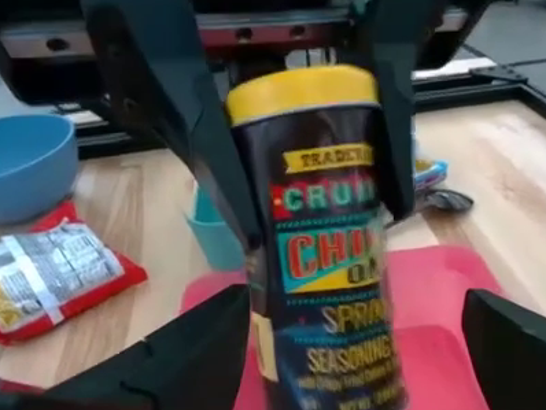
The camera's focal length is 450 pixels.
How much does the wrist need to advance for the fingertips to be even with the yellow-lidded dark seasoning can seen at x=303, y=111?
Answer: Around 3.0 centimetres to go.
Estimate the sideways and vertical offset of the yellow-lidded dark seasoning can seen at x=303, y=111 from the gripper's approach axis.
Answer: The gripper should go 1.4 centimetres to the left and 4.3 centimetres up.
